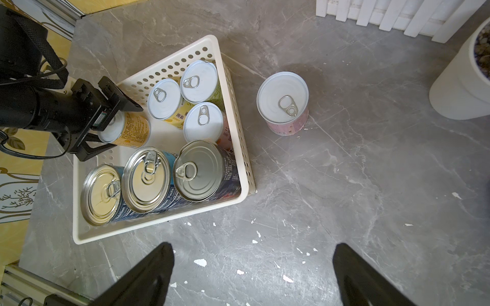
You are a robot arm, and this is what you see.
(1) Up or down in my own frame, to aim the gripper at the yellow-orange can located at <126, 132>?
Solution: down
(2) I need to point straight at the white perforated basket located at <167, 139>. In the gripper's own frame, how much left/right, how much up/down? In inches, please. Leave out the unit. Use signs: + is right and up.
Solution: [-7.1, -2.2]
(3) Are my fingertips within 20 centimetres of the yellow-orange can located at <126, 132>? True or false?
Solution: false
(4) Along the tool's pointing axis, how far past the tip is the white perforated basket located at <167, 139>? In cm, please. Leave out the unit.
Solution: 28.9
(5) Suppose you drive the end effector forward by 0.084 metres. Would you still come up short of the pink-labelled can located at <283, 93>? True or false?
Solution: true
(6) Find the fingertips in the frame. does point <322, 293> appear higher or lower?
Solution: lower
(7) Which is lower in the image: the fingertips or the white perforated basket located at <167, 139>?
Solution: the fingertips
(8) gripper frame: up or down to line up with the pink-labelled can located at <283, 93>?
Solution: up
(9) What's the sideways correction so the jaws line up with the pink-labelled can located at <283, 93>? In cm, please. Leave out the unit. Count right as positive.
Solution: +5.0
